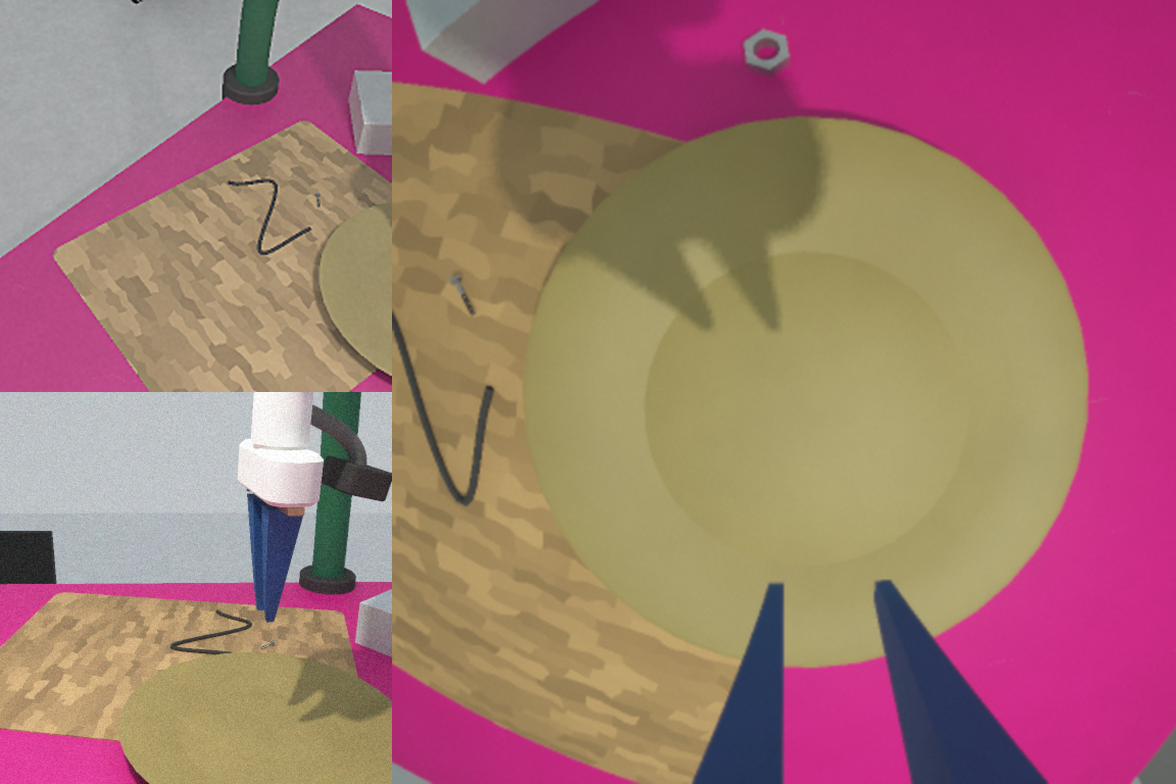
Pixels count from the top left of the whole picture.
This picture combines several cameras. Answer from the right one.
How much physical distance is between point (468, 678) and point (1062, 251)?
483 millimetres

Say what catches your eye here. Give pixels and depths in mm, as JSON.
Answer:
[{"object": "nut", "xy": [761, 43], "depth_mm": 196}, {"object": "plate", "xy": [806, 386], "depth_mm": 230}, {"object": "bolt", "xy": [456, 283], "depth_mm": 222}]

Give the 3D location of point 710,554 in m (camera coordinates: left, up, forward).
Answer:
(0.037, -0.083, 0.248)

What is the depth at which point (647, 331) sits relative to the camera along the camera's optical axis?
224 millimetres

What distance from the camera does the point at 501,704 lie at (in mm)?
295

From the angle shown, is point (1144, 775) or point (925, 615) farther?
point (1144, 775)

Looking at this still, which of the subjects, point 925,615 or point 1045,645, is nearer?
point 925,615

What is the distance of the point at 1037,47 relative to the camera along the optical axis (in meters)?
0.193

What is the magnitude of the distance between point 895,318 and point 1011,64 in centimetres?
14.7

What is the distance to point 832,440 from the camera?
23.5 cm

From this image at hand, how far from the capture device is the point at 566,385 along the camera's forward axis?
22.1cm

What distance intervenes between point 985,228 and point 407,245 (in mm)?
302

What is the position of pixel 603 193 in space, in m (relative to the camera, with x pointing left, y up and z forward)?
(0.086, 0.094, 0.216)

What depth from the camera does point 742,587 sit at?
9.79 inches

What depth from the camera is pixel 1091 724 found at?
11.36 inches

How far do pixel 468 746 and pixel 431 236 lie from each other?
0.427 m

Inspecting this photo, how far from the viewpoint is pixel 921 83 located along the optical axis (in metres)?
0.202
